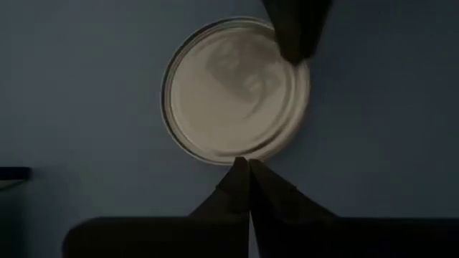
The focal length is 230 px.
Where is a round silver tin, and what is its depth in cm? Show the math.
Location: (234, 90)
Edge pixels: (179, 145), (278, 52)
Size in the image = √((278 − 179)² + (145 − 52)²) = 136 px
True size ≈ 8.2 cm
Distance from the camera = focal length × true size ÷ size in the image = 230 × 8.2 ÷ 136 = 13.9 cm
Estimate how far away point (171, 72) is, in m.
0.153
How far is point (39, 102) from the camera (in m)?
0.217
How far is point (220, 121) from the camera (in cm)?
14.0
